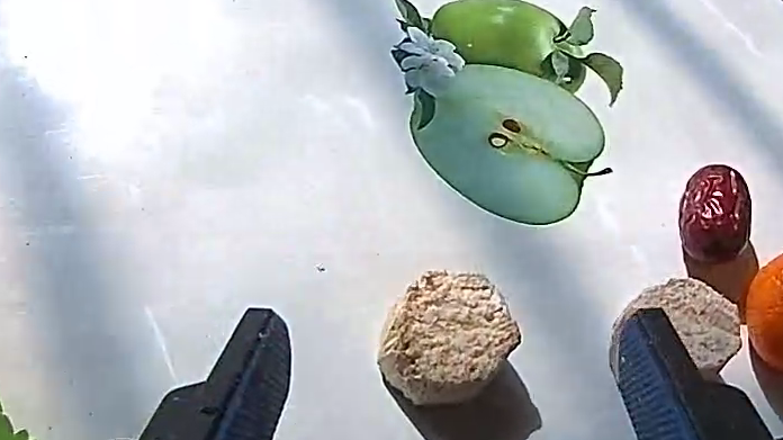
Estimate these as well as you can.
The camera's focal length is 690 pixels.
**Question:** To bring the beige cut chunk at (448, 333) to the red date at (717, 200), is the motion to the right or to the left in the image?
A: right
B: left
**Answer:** A

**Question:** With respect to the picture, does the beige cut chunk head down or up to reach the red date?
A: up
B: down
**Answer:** A

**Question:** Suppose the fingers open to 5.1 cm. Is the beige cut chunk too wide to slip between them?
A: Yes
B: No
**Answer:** B

